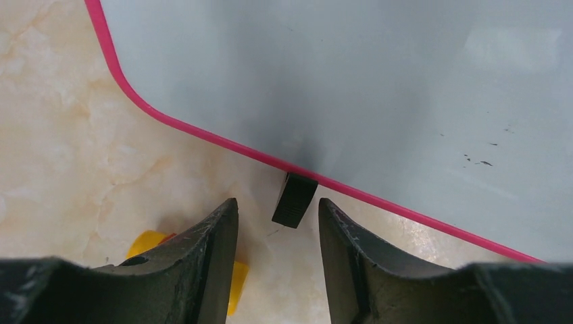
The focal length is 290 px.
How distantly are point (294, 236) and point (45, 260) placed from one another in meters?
0.14

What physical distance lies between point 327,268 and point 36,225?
179mm

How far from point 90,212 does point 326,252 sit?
0.14m

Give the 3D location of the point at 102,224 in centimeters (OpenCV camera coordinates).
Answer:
(-11.1, 3.6, 17.4)

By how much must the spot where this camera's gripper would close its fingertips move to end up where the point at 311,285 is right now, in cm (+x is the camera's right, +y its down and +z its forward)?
(1.9, 5.0, 2.1)

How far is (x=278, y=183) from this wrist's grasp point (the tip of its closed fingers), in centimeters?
2.1

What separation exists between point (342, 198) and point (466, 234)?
0.239ft

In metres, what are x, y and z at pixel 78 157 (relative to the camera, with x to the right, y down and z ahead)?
(-0.124, -0.004, 0.173)

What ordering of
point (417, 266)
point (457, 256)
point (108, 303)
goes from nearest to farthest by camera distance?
point (108, 303) < point (417, 266) < point (457, 256)

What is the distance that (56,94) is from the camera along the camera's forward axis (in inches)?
6.75

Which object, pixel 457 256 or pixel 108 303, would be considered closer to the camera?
pixel 108 303

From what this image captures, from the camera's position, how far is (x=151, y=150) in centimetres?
17.0

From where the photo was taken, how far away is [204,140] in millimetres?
169

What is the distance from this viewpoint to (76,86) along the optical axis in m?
0.17

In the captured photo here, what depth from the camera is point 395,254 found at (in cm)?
7.8

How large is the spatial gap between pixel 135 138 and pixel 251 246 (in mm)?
93

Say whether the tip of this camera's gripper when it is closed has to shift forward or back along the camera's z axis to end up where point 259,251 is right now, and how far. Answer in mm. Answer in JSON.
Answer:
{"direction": "forward", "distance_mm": 21}

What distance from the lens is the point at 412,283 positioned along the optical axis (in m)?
0.04

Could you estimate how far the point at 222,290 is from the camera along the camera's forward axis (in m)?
0.10

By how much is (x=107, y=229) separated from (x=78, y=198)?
0.084ft

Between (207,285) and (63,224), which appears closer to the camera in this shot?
(207,285)

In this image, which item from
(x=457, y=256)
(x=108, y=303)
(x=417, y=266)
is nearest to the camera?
(x=108, y=303)

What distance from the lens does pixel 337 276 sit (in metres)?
0.09

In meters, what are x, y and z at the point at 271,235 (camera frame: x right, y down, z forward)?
(-0.009, 0.041, 0.169)

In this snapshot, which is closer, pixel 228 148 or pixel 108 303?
pixel 108 303

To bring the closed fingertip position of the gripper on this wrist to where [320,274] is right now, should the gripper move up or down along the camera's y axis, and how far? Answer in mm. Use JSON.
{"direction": "down", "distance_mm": 44}

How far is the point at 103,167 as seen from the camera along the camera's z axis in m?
0.17
